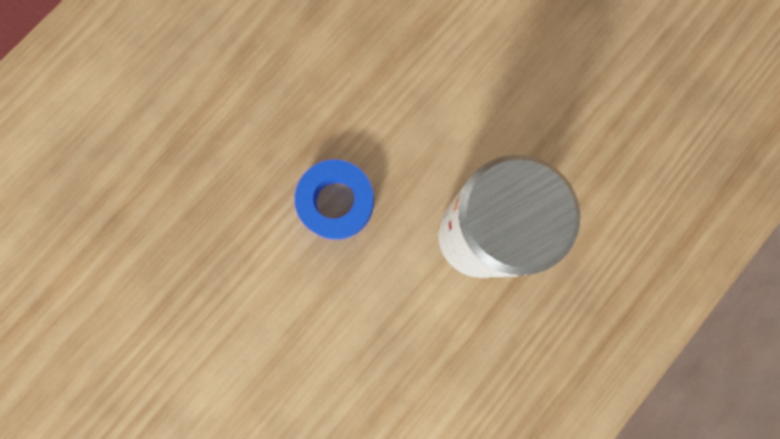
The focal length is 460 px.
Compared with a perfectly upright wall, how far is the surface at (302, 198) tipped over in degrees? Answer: 90
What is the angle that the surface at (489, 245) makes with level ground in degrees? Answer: 1
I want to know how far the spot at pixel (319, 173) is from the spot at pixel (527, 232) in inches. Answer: 6.8
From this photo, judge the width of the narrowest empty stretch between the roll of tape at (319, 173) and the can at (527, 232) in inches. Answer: 2.1
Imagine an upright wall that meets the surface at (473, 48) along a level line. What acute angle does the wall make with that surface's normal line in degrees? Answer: 0
